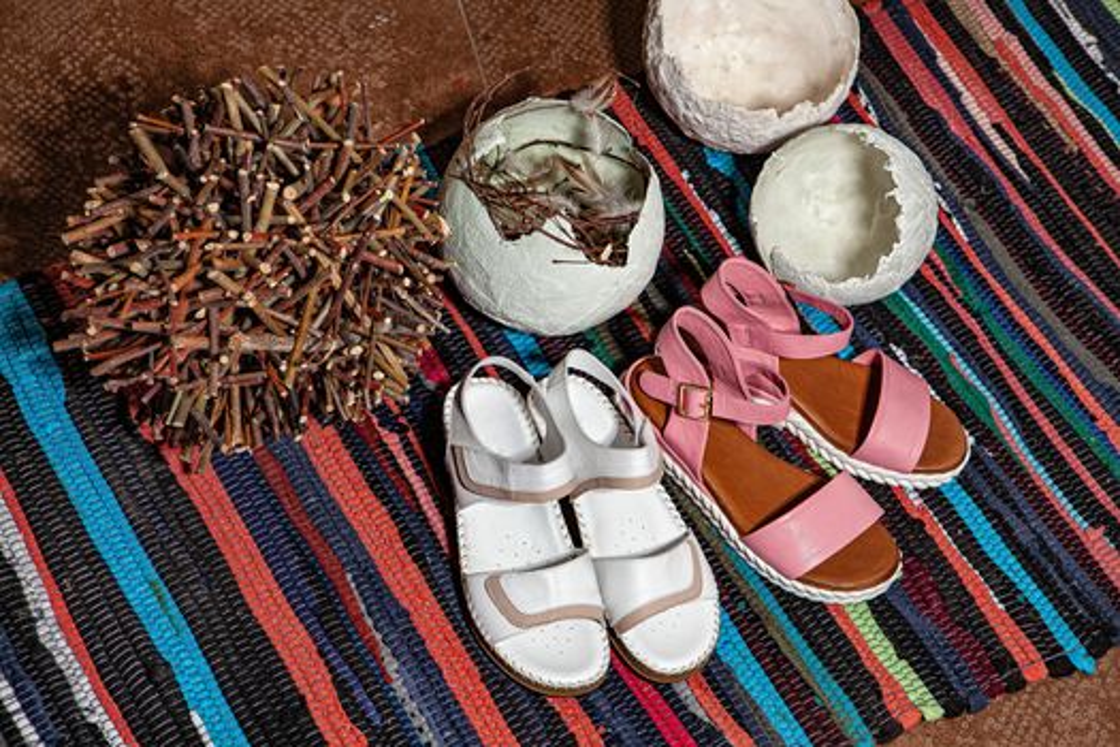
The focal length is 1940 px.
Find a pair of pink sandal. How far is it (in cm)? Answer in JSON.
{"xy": [816, 408], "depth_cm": 144.1}
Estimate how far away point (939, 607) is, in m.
1.42
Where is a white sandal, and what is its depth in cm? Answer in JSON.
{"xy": [521, 534], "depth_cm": 136.6}
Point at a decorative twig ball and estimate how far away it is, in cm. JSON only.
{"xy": [259, 263], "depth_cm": 115.8}
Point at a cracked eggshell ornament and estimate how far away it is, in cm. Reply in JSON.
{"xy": [536, 257], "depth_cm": 130.2}
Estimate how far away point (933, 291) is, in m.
1.51
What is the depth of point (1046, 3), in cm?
160.0
